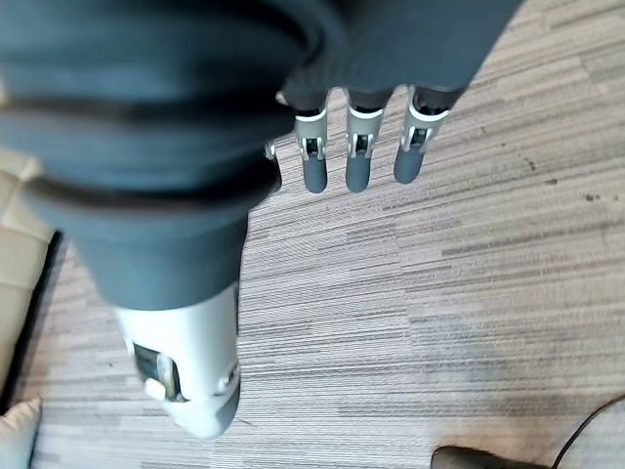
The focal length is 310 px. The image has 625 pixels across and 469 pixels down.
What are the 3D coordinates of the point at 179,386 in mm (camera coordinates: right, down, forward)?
(-31, 35, 80)

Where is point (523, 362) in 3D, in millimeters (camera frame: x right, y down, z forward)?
(364, 183, 499)

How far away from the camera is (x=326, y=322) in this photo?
0.658 meters

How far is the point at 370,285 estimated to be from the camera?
645 mm

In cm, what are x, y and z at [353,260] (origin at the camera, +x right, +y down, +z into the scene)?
(12.1, 2.3, 67.9)

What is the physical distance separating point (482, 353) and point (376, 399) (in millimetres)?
202

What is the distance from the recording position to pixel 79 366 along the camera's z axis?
0.931 m

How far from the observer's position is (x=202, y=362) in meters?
0.078

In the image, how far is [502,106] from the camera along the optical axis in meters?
0.651

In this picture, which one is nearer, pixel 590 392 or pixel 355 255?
pixel 590 392

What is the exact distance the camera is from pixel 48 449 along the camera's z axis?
87.2 cm

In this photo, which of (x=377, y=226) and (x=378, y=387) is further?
(x=377, y=226)

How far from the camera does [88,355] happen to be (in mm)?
933

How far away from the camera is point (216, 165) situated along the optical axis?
49 millimetres

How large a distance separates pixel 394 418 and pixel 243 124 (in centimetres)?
62.3

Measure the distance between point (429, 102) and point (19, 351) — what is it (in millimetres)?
1453

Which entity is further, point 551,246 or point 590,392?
point 551,246

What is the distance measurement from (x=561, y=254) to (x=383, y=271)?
0.295 meters

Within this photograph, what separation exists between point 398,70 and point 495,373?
23.10 inches

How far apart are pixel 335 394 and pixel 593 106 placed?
73.5 cm

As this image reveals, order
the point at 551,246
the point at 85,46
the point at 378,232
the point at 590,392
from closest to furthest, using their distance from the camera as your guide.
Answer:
1. the point at 85,46
2. the point at 590,392
3. the point at 551,246
4. the point at 378,232

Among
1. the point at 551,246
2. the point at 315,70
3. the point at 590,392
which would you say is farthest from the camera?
the point at 551,246

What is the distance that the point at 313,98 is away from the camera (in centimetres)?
11.0
